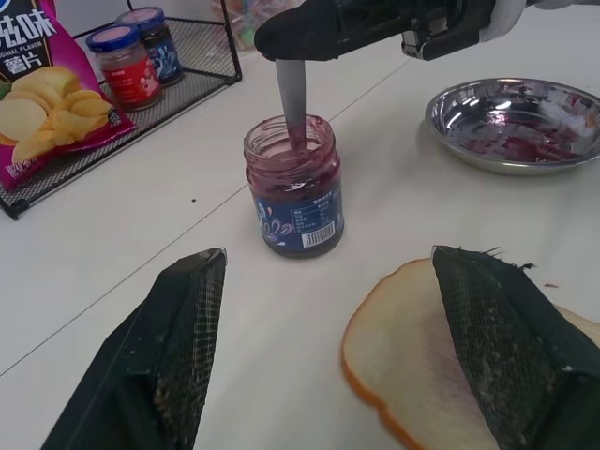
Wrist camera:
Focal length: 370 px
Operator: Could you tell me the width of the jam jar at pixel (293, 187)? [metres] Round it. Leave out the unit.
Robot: 0.05
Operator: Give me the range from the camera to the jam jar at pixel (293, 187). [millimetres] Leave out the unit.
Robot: 202
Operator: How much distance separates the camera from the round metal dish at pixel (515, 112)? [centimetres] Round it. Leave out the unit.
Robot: 32
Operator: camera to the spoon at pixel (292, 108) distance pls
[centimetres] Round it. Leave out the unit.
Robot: 21
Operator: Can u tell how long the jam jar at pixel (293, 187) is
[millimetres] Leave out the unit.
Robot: 74
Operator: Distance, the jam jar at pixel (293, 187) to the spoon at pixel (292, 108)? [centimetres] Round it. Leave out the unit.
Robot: 5
